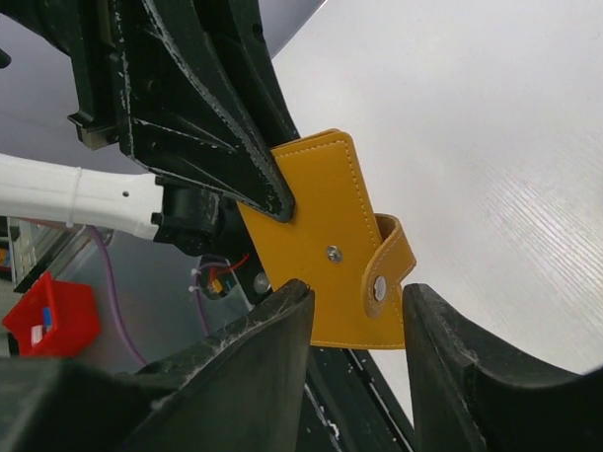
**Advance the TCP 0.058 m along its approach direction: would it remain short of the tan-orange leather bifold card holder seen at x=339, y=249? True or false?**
false

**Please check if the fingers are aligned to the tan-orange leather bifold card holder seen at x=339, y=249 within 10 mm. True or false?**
false

